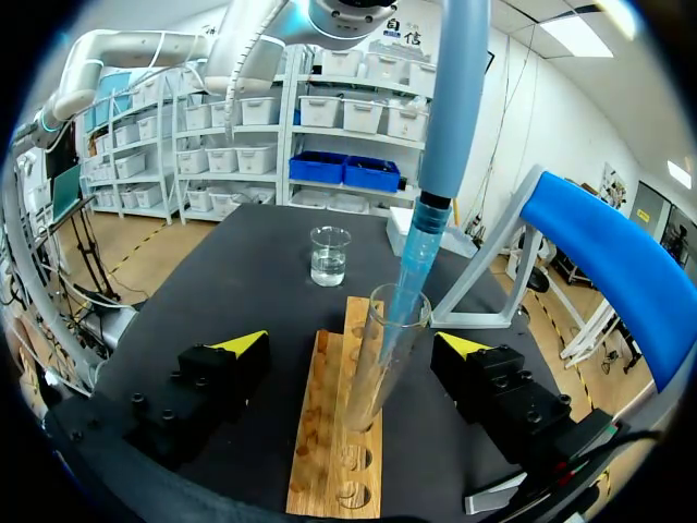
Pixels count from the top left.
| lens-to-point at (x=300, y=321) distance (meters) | 0.312 |
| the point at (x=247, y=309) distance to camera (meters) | 0.312 |
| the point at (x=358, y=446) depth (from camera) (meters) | 0.118 |
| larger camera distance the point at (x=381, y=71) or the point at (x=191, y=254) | point at (x=381, y=71) |
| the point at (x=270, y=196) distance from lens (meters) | 1.863 |
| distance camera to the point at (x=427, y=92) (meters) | 1.314 |
